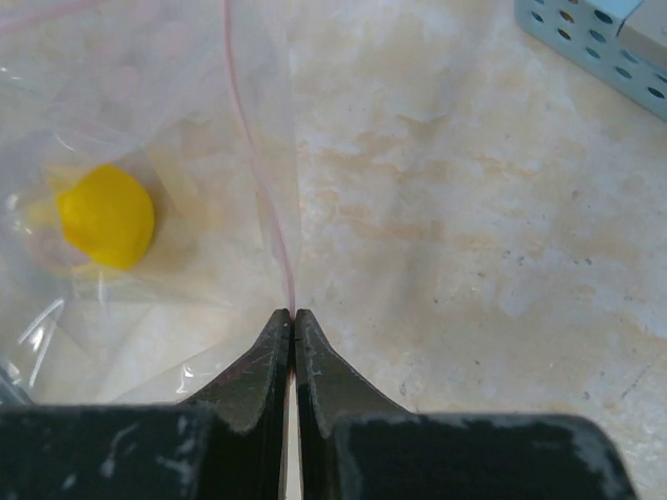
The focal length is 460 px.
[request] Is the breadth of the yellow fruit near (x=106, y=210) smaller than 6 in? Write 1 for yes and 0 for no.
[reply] 1
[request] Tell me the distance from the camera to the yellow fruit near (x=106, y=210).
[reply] Roughly 11.2 in.
